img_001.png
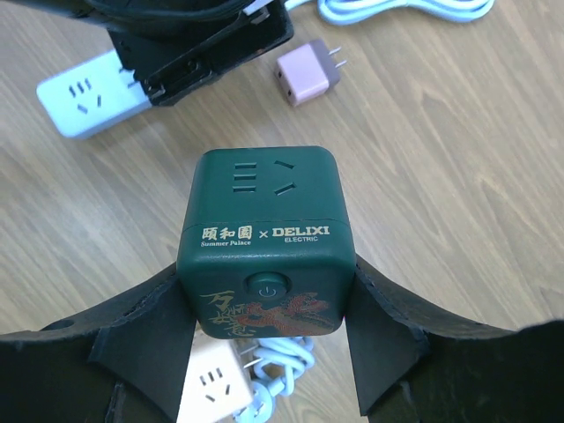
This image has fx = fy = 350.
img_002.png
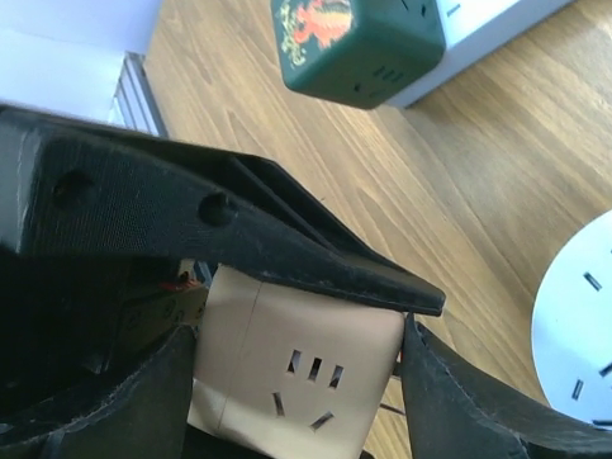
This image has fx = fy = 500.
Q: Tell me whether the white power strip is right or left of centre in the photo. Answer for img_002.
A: right
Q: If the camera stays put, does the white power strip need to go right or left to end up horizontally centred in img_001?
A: right
